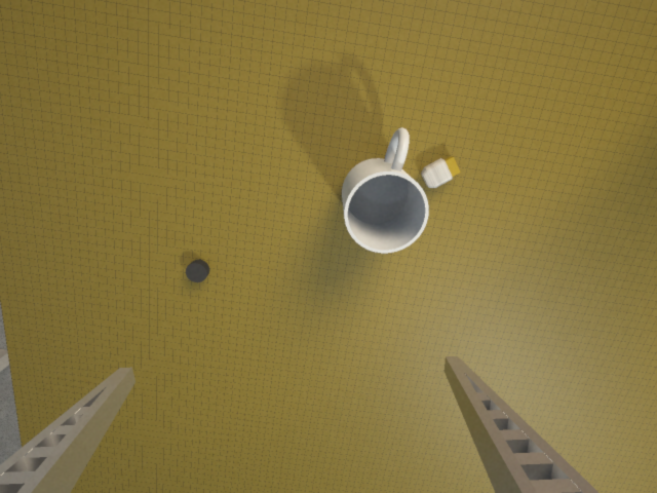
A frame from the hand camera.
distance camera to the mug at (384, 200) (cm): 44.4
depth reading for the cap at (197, 270) (cm): 46.6
proximity winner the surface at (192, 368) vs the surface at (482, 25): surface at (482, 25)
distance camera to the plug at (439, 172) (cm): 42.1
closer to viewer the surface at (482, 2) vs the surface at (653, 352): surface at (482, 2)
